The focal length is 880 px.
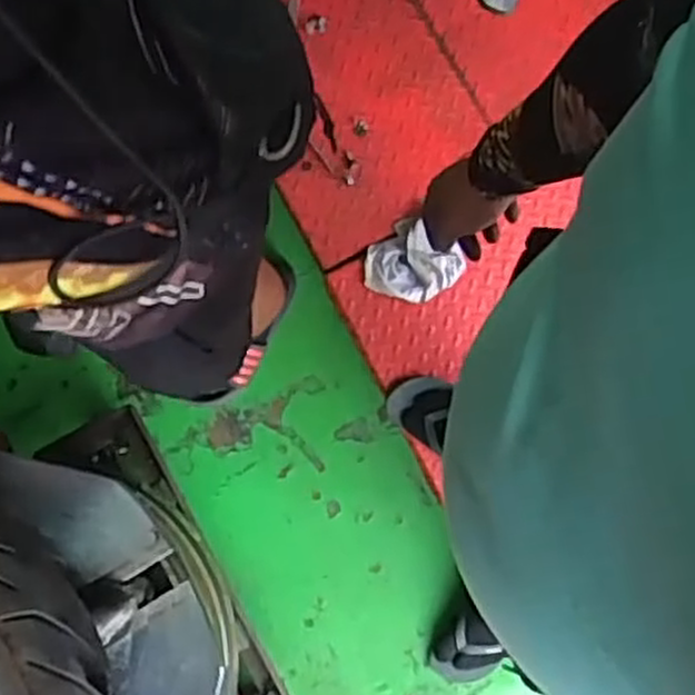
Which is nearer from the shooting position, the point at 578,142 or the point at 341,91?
the point at 578,142

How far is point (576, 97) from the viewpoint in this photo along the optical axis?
1.828 feet

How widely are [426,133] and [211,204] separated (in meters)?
0.896

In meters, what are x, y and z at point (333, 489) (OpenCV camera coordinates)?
(-0.024, 0.239, 1.491)

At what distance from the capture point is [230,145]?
22.98 inches

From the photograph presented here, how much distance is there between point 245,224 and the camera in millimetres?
642

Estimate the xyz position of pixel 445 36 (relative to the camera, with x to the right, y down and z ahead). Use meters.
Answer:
(0.165, -0.526, 1.461)

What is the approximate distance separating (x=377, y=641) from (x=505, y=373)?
3.806 ft

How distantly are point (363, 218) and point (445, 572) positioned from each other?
0.598m

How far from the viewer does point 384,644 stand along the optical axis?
1460 millimetres

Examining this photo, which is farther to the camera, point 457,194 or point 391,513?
point 391,513

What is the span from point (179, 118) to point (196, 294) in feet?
0.485

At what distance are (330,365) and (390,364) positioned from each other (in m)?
0.145

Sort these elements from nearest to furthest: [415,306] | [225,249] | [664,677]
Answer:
[664,677] → [225,249] → [415,306]

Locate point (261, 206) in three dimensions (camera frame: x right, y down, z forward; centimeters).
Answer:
(-6.3, -10.4, 64.1)

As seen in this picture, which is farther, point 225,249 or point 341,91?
point 341,91

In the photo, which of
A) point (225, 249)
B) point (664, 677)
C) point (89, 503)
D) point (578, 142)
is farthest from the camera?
point (89, 503)

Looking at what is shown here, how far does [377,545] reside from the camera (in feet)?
4.845

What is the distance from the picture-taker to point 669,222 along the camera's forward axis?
274 millimetres

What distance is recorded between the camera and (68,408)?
1.494m

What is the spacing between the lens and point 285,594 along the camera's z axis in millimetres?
1469

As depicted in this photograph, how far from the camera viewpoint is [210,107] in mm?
572

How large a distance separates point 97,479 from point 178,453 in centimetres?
76.9
